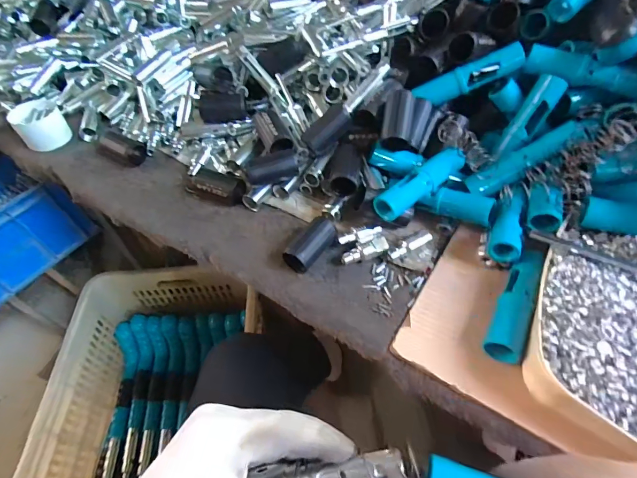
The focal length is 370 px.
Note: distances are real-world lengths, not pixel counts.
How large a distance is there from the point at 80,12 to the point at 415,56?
2.059 ft

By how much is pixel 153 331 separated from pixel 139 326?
3.3 centimetres

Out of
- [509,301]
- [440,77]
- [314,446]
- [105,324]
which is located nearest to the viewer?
[314,446]

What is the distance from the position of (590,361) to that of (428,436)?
0.616m

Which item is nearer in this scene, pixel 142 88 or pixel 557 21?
pixel 557 21

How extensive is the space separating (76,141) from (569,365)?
67.8cm

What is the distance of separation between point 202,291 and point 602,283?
729 millimetres

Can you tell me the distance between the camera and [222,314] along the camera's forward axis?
86.9cm

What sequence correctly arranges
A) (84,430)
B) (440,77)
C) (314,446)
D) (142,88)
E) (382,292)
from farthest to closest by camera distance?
(84,430) > (142,88) > (440,77) > (382,292) > (314,446)

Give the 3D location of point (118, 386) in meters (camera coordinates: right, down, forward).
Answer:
(-0.451, 0.332, 0.825)

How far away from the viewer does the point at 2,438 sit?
2.769 ft

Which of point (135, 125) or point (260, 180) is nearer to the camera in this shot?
point (260, 180)

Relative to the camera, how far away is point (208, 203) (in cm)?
48.0

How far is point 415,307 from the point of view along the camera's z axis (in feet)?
1.243

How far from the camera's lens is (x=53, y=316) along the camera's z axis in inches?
37.93

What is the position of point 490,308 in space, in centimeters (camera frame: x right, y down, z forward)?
(16.7, 6.8, 36.9)

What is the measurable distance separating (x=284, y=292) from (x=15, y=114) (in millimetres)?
498

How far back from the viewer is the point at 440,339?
352 mm

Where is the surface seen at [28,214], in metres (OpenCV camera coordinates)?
(-0.532, -0.044, 0.670)

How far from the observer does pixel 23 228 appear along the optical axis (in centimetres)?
66.6

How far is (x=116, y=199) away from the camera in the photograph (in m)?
0.485

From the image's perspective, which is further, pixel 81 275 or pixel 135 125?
pixel 81 275

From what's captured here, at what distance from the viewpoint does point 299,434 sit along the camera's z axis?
0.208 meters
